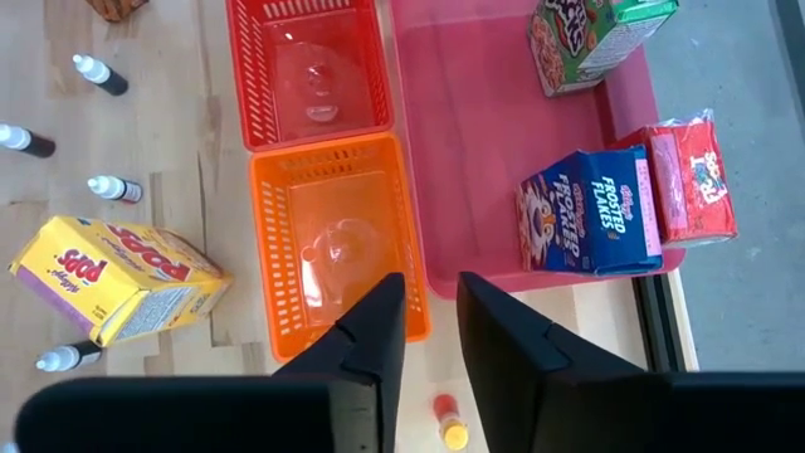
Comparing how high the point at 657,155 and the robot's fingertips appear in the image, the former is higher.
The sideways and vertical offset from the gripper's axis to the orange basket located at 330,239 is 0.072 meters left and 0.078 meters down.
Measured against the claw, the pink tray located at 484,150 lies right.
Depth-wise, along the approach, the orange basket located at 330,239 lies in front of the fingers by 0.227 meters.
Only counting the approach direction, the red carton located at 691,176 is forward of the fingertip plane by 0.127 meters.
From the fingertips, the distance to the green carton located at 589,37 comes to 0.253 meters.
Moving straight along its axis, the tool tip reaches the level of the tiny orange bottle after 0.120 meters.
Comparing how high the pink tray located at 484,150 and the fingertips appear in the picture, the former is higher.
